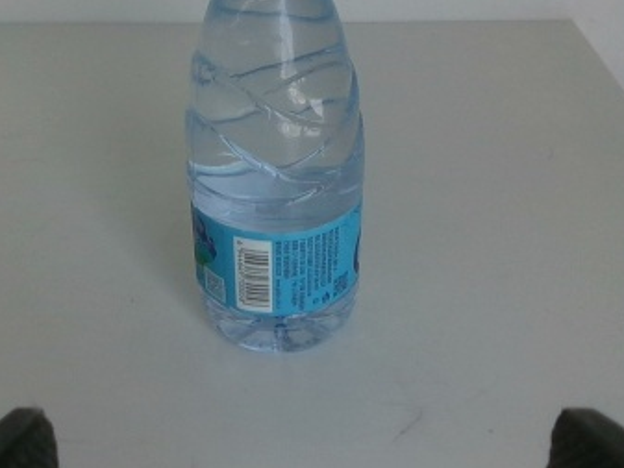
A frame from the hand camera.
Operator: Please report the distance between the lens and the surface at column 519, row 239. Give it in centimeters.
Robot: Its depth is about 40.1 cm.
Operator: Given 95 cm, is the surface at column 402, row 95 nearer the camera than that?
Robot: Yep
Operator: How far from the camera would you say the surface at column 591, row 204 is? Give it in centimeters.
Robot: Roughly 42.8 cm.
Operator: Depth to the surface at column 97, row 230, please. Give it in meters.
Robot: I'd estimate 0.397 m.
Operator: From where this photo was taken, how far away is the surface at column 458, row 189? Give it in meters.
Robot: Around 0.437 m.
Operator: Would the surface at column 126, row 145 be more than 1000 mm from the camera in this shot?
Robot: Nope
